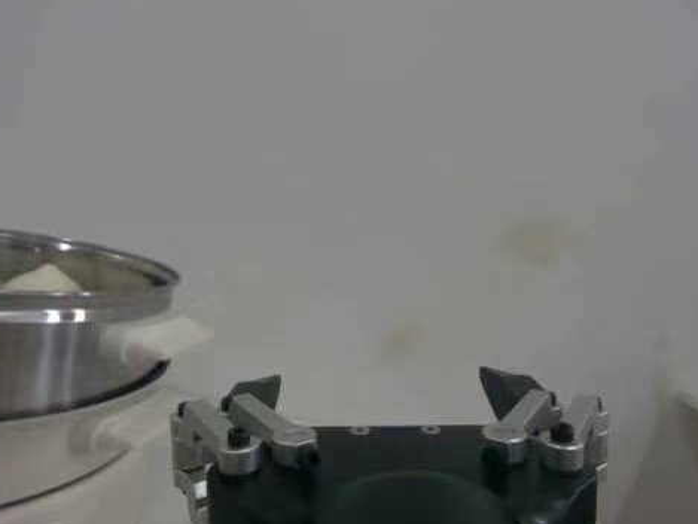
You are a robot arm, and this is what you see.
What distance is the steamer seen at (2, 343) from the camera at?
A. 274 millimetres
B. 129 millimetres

A

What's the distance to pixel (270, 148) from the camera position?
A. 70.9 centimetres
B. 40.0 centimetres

A

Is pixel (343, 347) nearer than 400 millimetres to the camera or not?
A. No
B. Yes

A

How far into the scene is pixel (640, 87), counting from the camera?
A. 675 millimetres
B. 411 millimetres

A

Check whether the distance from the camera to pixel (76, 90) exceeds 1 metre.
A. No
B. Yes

A

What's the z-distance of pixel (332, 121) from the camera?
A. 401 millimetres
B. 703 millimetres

B

